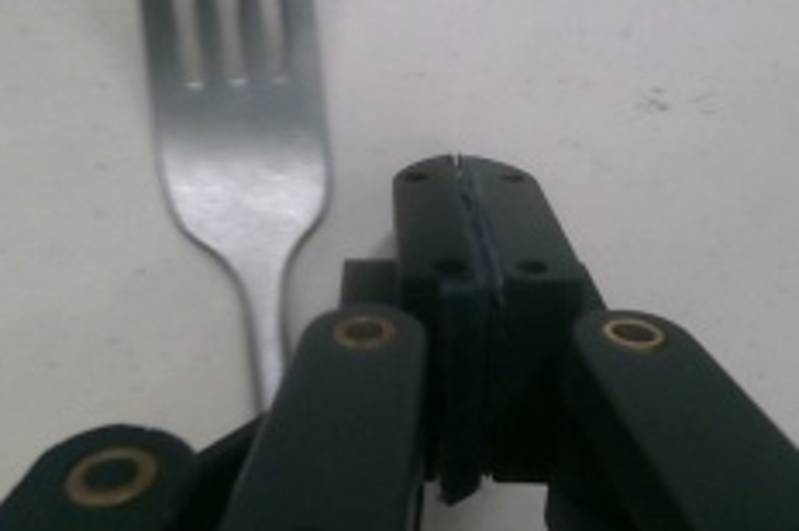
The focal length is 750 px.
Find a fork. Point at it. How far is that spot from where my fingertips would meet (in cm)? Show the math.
Where the fingertips would meet: at (439, 260), depth ≈ 10.8 cm
Fork: at (235, 118), depth ≈ 10.6 cm
Forward = object depth - fingertip depth = 10.6 - 10.8 = -0.2 cm
Right of the fingertips ≈ -2.9 cm
Down from the fingertips ≈ -2.0 cm
Straight-line distance = √(forward² + right² + down²) = √((-0.2)² + (-2.9)² + (-2.0)²) = 3.5 cm
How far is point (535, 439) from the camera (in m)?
0.087
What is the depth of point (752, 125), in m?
0.122
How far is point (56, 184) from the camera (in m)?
0.101
